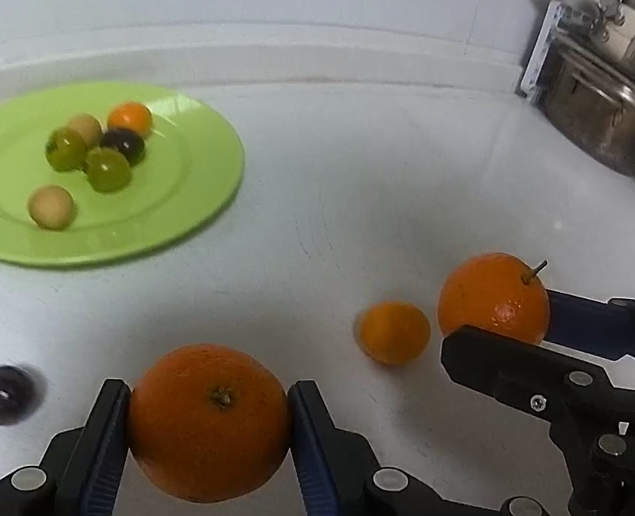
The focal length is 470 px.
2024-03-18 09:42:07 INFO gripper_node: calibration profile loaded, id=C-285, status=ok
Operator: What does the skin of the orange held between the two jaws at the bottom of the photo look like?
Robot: Its skin is finely dimpled all over.
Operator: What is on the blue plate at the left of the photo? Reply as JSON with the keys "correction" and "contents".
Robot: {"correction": "The plate is green, not blue.", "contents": "small round items in green, tan, orange and a dark color"}
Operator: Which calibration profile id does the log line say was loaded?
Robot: The log line says profile C-285 was loaded.
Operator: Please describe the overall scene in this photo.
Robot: A pale countertop holds several small round items, some on a plate and some loose, with metal cookware in the upper right corner. Two black grippers reach in from the bottom and the right, and each is at a piece of orange citrus fruit.
Operator: Range to the dark fruit at (6, 394)?
Robot: 15.0 centimeters
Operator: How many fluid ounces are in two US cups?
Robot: Two US cups equal 16 US fluid ounces.
